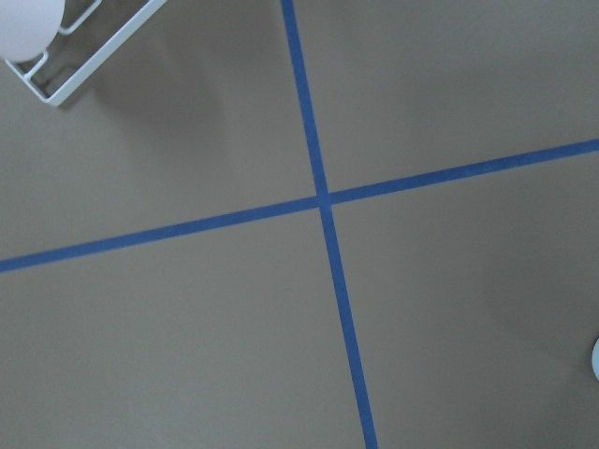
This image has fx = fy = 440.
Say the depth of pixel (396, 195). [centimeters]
35.9 cm
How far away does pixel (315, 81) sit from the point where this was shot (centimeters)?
35.9 cm
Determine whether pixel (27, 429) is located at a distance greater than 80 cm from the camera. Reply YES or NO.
NO
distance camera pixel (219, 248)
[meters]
0.362 m
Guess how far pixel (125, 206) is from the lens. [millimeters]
363 mm
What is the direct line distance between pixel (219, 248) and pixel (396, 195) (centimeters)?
15.3 cm
